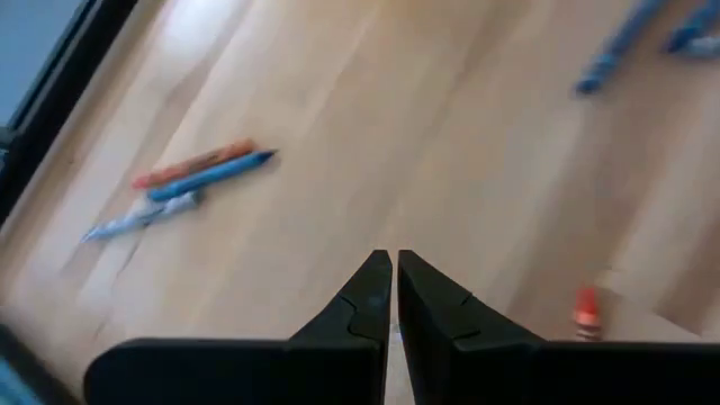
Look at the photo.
Q1. If I pad the canvas so the orange crayon at column 241, row 147 ends up centred, which side needs the extra padding, right or left?
A1. Left

Q2. Measuring the orange crayon at column 241, row 147's sideways offset from the gripper along the camera's left-to-right axis, is it positive or negative?
A2. Negative

Q3. With 12 o'clock as straight ahead, which is closer to the direction of the grey-blue crayon at column 161, row 209 for a viewer in front of the camera looking back at it: 9 o'clock or 3 o'clock?
A3. 3 o'clock

